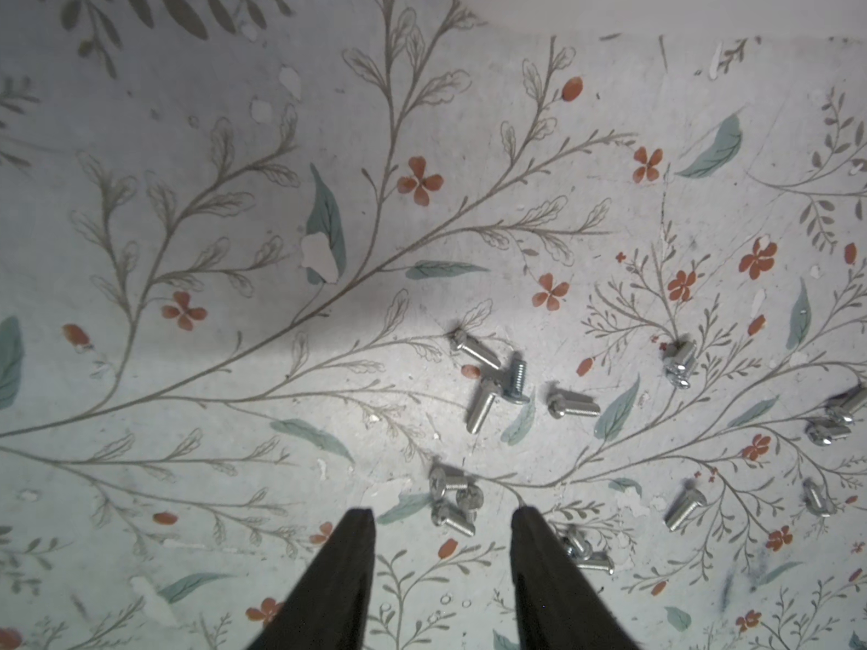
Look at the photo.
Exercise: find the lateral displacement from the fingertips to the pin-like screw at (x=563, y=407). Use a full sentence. The arm's lateral step to align the jaws with the pin-like screw at (x=563, y=407) is 4.7 cm right.
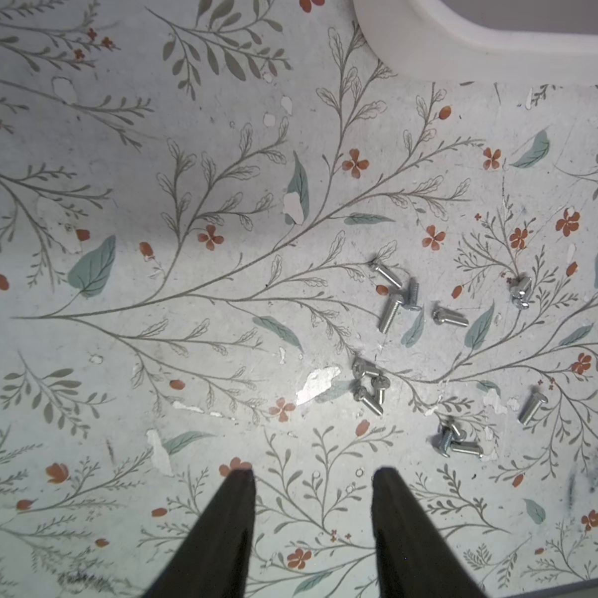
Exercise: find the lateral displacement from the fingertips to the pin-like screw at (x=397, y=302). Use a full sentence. The arm's lateral step to align the jaws with the pin-like screw at (x=397, y=302) is 4.4 cm right.
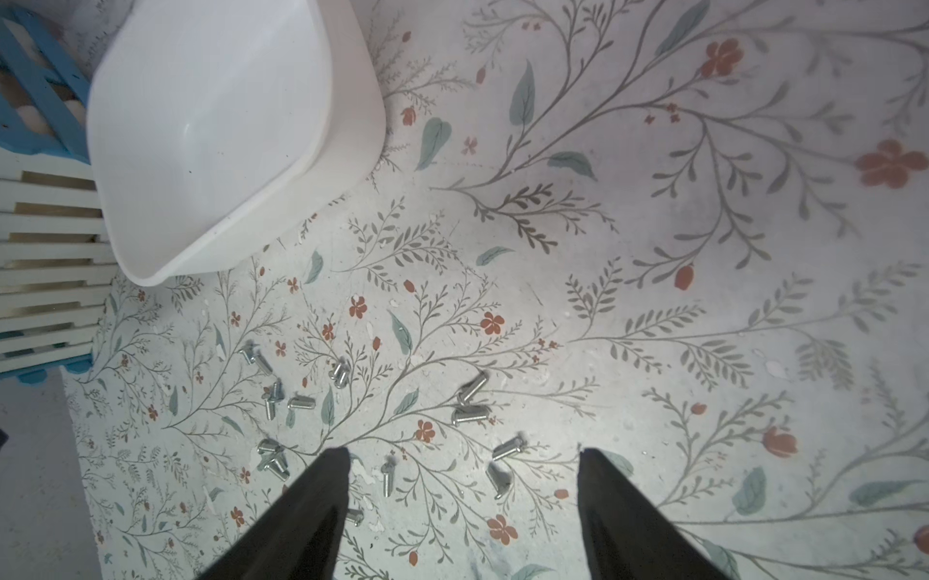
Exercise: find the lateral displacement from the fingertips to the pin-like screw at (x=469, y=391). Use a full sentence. The arm's lateral step to align the jaws with the pin-like screw at (x=469, y=391) is 0.4 cm right.
